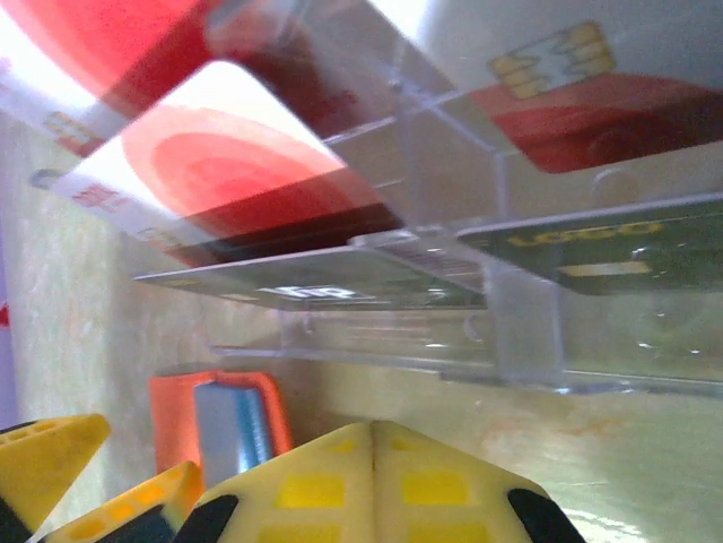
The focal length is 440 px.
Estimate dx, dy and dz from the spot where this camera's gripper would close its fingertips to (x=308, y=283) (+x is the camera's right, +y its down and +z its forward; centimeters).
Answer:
(-1.4, -3.4, 0.4)

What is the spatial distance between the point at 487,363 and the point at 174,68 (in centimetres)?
9.2

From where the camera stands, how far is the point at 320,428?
15.3 centimetres

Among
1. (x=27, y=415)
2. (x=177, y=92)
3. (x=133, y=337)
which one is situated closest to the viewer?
(x=177, y=92)

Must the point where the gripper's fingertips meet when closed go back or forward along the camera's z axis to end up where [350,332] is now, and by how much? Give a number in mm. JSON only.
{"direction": "forward", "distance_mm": 48}

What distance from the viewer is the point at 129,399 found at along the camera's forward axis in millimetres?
273

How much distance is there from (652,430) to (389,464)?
0.180 feet

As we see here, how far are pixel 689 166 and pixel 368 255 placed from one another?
0.204ft

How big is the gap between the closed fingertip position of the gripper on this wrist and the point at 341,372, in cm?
5.2

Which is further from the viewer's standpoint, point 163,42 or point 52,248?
point 52,248

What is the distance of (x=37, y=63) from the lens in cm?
8.1

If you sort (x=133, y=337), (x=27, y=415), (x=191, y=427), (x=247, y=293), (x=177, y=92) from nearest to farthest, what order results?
(x=177, y=92) → (x=247, y=293) → (x=191, y=427) → (x=133, y=337) → (x=27, y=415)

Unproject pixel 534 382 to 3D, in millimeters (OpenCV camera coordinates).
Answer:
(39, 26, 102)

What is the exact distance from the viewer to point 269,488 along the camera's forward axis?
0.218 ft

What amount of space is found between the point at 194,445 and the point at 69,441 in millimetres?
97

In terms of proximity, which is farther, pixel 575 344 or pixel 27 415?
pixel 27 415

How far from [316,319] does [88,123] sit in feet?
0.284

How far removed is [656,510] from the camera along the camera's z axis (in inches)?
3.39

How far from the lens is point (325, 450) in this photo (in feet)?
0.254

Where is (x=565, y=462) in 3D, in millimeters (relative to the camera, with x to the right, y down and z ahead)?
(45, 42, 98)

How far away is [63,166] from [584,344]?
394 mm

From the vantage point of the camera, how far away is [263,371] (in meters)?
0.173

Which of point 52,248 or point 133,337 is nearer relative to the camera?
point 133,337

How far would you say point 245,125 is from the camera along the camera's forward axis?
2.50 inches

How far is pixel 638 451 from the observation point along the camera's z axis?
0.288 feet

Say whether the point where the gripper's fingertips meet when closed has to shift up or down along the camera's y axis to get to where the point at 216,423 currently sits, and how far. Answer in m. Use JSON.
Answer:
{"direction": "down", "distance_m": 0.023}

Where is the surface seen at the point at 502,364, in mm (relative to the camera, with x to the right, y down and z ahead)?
(33, 22, 107)
